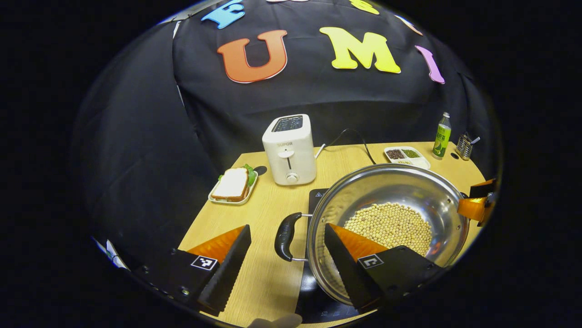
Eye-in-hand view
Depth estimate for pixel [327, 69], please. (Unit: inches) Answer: 18.0 in or so.
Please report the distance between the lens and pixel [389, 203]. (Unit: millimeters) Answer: 218 mm.
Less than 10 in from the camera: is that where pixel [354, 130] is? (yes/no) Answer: no
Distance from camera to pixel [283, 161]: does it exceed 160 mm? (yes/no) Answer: yes
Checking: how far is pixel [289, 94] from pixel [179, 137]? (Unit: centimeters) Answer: ~54.3 cm
